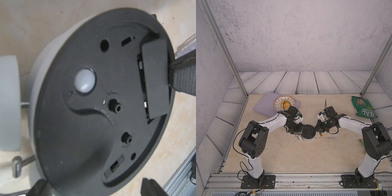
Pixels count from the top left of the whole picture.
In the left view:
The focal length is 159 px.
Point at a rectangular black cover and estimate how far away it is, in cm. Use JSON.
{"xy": [154, 80], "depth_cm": 10.5}
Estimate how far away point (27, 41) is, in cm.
10.6
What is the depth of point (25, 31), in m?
0.10
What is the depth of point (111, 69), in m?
0.09
